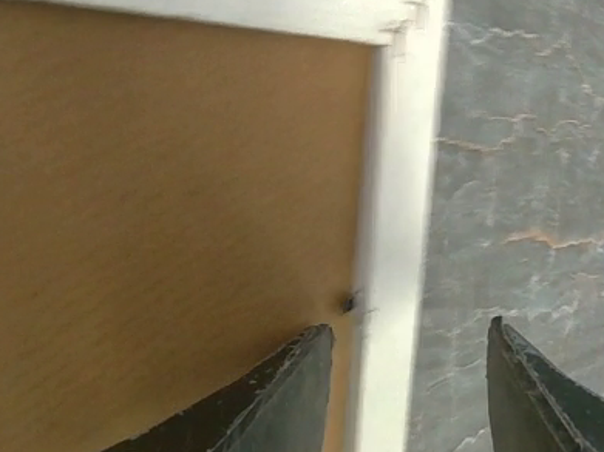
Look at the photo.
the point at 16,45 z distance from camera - 113 mm
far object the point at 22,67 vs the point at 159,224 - the point at 159,224
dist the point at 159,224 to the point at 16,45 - 39 mm
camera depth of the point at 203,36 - 131 mm
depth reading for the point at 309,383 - 130 mm
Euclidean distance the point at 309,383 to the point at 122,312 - 38 mm
